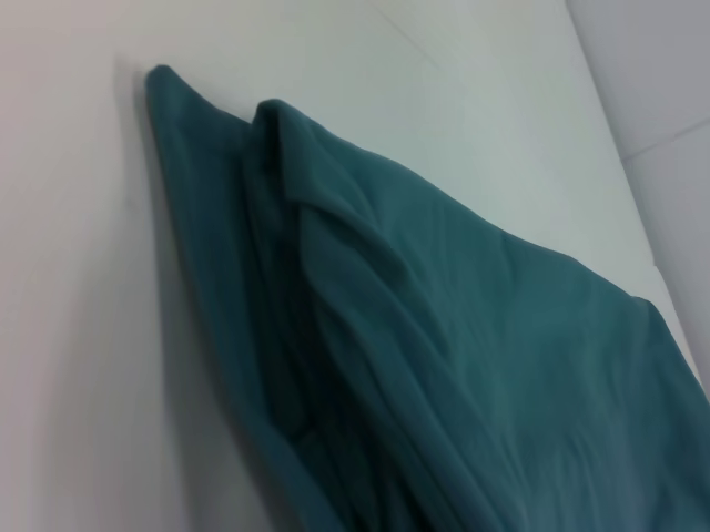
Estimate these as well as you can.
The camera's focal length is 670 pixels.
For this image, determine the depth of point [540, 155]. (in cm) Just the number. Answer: 65.0
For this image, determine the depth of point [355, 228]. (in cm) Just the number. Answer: 24.5
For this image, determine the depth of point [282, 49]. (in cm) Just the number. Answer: 33.1
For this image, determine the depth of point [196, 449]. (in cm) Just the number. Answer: 20.0
